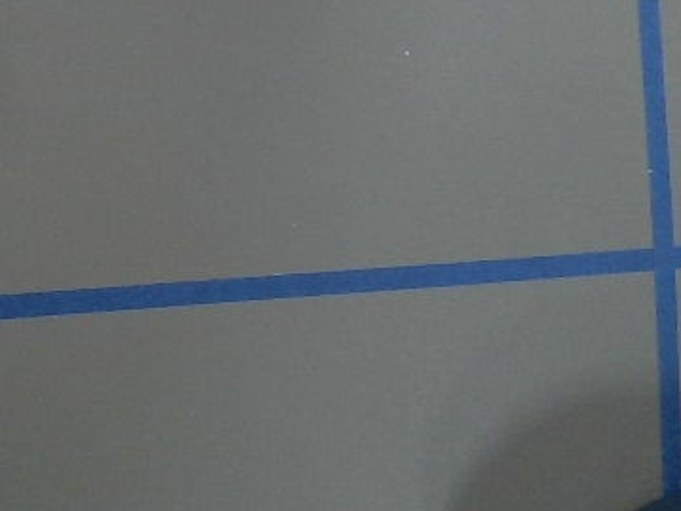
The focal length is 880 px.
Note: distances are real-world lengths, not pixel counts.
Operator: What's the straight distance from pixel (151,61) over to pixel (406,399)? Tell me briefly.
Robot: Around 0.179 m, point to point.
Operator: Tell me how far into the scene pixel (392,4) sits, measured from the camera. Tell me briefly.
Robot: 0.369 m or so.
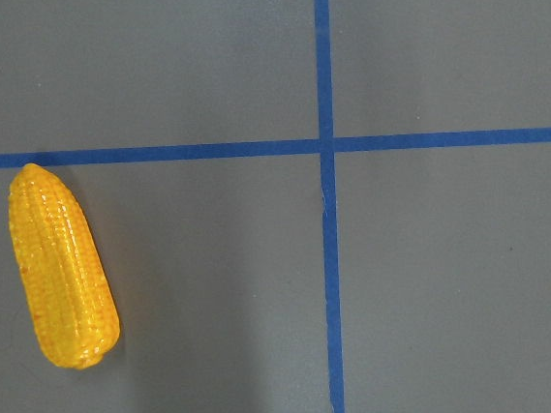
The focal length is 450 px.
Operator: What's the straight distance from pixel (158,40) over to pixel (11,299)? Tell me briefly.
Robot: Around 0.211 m, point to point.
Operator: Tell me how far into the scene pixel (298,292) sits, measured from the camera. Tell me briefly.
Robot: 0.315 m or so.
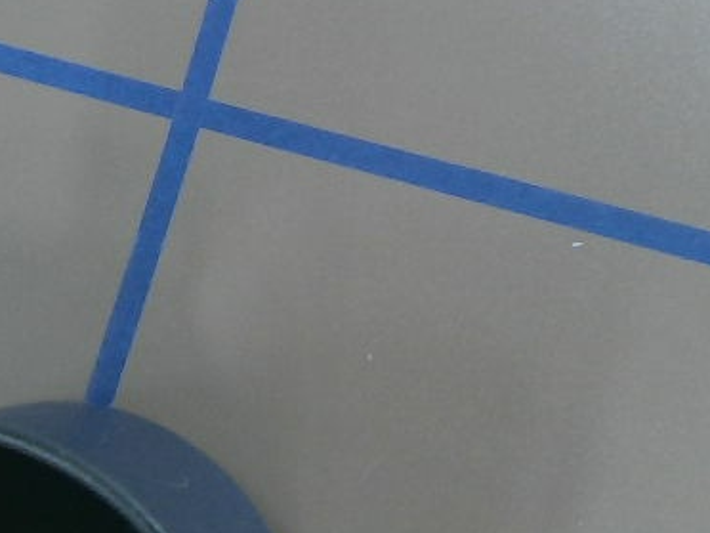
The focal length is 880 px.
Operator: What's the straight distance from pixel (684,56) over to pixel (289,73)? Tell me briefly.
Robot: Around 0.126 m, point to point.
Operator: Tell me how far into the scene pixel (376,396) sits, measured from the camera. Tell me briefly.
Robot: 0.282 m or so.
